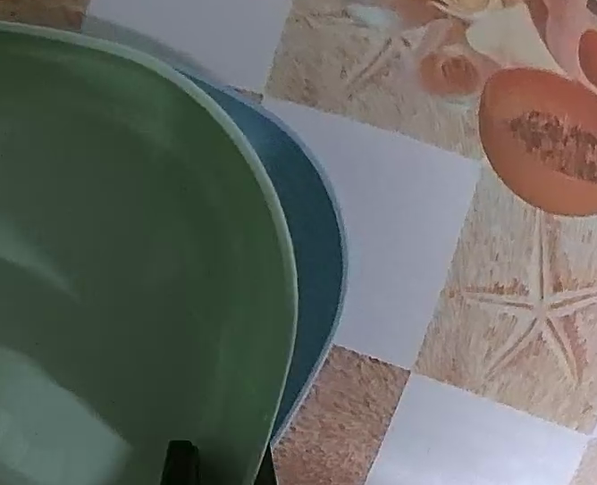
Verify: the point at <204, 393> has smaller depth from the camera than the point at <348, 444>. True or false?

true

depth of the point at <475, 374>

about 14.4 cm

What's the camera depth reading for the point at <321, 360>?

about 14.5 cm

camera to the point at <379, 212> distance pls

about 14.6 cm

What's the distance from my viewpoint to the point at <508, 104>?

about 14.2 cm

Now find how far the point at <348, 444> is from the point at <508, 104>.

about 10.4 cm

